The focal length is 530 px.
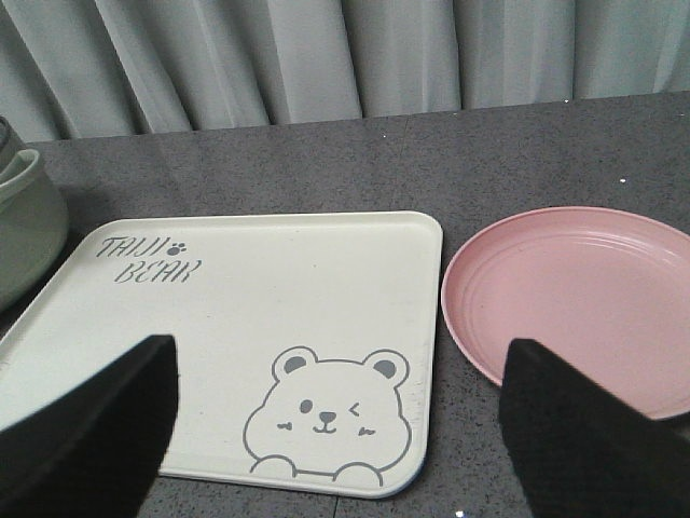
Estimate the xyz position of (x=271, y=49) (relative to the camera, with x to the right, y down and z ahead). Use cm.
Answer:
(-9.2, -24.6, 68.1)

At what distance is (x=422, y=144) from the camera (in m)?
0.632

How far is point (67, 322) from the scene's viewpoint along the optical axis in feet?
1.616

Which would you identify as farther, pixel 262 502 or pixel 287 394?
pixel 287 394

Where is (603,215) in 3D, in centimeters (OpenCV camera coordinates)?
(21.3, -2.3, 44.1)

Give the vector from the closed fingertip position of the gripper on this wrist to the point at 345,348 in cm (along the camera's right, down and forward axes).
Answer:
(0.1, 5.1, 29.2)

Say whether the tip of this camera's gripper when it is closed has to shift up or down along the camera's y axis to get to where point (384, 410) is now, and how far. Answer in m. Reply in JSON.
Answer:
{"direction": "down", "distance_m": 0.084}

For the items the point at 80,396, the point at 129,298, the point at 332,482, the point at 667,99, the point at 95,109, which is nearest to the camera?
the point at 80,396

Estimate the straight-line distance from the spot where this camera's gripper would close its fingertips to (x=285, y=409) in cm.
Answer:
27.8

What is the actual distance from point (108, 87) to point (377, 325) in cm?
56.6

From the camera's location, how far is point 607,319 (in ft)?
1.270

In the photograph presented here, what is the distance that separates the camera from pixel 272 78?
70.7 cm

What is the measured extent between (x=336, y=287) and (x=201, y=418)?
0.151 meters

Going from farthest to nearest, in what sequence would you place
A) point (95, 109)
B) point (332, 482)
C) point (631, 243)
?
point (95, 109)
point (631, 243)
point (332, 482)

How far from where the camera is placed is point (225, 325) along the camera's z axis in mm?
454

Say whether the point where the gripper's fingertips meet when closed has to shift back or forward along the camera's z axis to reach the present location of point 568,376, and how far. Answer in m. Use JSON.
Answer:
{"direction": "back", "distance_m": 0.022}

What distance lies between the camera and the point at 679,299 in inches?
15.02

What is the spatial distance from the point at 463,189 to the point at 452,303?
0.584 feet

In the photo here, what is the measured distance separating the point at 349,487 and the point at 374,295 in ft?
0.526

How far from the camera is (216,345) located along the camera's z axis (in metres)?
0.440

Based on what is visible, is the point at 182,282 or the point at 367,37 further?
the point at 367,37

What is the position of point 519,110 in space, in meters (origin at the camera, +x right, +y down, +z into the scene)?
(0.212, -0.161, 0.651)

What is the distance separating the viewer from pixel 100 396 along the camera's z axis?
0.288 feet

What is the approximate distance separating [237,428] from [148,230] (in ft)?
0.945

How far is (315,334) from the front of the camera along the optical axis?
1.405 ft

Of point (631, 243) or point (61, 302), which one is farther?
point (61, 302)

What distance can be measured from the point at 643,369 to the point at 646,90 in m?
0.411
